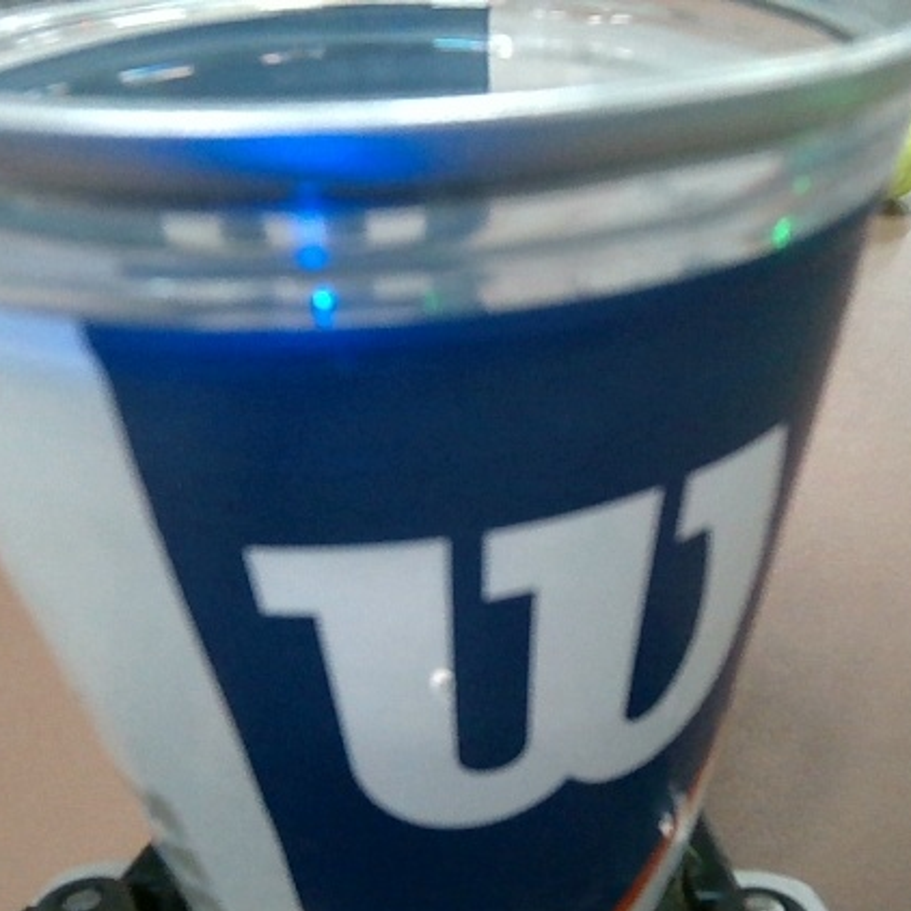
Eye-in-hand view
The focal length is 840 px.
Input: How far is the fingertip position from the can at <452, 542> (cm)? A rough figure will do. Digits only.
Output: 11
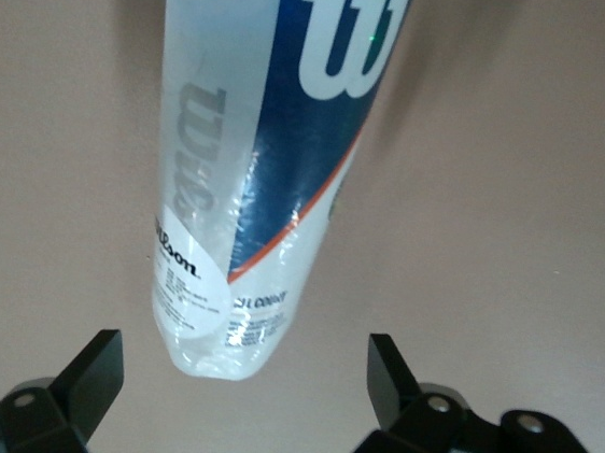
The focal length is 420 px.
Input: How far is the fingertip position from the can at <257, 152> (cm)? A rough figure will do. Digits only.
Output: 9
